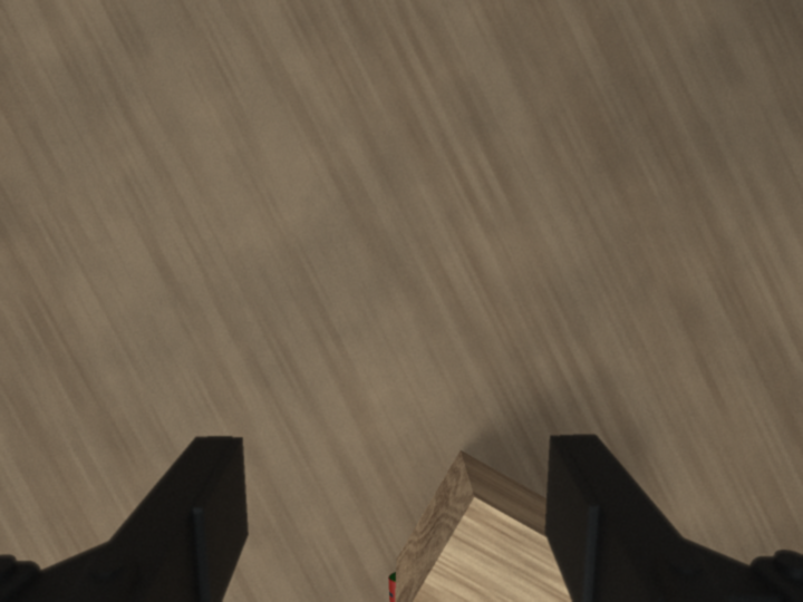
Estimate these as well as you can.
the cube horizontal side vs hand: right
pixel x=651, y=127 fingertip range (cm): 22.5
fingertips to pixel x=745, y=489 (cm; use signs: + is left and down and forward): -16.4, +8.3, +14.8
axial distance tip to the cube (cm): 9.0
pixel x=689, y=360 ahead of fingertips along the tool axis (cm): 15.8
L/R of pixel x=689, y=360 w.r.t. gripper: right
